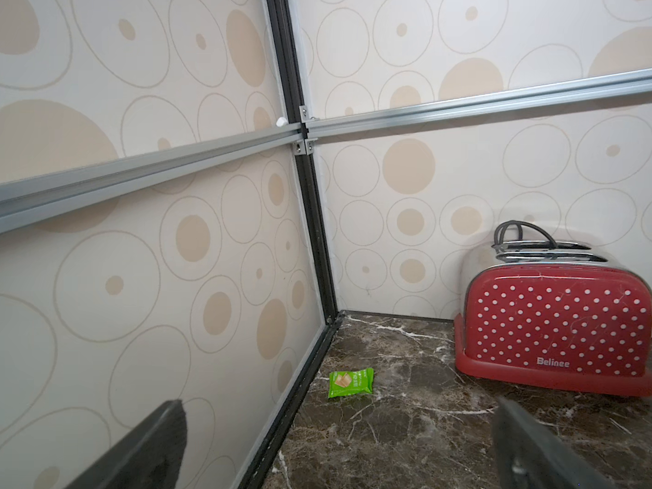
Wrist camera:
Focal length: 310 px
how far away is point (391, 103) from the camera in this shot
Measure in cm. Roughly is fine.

Around 58cm.

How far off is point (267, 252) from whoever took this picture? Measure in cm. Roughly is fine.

The camera is 58cm from point (267, 252).

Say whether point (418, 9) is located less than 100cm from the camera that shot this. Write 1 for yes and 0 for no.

1

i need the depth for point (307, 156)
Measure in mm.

Estimated at 662mm.

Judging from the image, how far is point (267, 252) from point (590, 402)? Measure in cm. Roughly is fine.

The distance is about 57cm.

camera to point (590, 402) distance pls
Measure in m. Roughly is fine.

It's about 0.46m away.

